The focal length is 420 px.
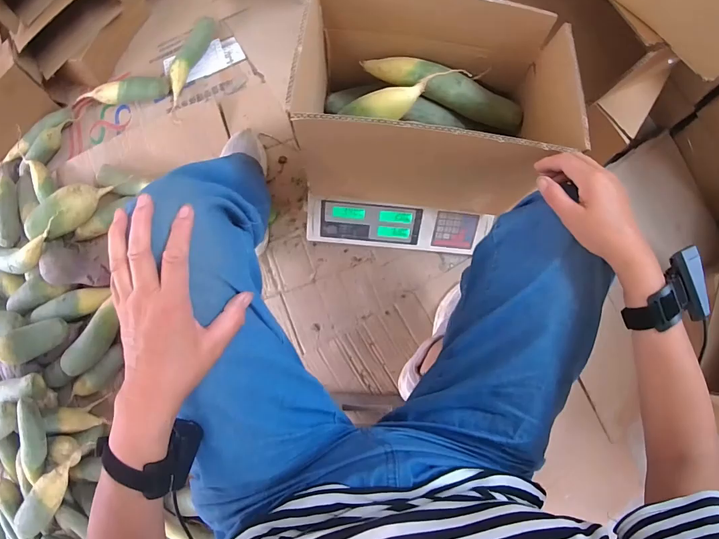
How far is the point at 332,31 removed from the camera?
0.521m

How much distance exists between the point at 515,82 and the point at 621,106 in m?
0.240

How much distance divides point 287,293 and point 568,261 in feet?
1.709

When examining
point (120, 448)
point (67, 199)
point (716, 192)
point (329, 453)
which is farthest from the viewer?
point (716, 192)

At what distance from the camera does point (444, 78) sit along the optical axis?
21.64 inches

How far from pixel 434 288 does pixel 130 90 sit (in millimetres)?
788

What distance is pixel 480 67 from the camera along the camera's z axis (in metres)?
0.556

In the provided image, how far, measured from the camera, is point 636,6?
392 mm

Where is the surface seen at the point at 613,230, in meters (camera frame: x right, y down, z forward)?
(0.231, -0.031, 0.322)

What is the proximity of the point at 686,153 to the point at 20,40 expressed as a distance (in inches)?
65.06

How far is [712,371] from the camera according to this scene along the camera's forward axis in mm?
576

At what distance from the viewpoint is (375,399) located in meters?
0.741

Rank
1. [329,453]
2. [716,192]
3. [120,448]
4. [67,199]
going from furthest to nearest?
[716,192], [67,199], [329,453], [120,448]

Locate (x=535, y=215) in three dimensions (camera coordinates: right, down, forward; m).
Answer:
(0.177, -0.052, 0.386)

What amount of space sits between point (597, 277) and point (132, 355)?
0.420 m

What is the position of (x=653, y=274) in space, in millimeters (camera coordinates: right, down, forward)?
(263, 11, 302)

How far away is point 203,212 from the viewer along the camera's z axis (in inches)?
12.51

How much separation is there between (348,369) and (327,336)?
0.236ft

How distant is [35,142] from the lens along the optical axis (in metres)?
0.712

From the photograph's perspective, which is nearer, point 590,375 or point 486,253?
point 486,253

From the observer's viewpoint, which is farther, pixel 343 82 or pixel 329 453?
pixel 343 82

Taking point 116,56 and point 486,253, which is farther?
point 116,56

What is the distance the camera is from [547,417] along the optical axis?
390 millimetres
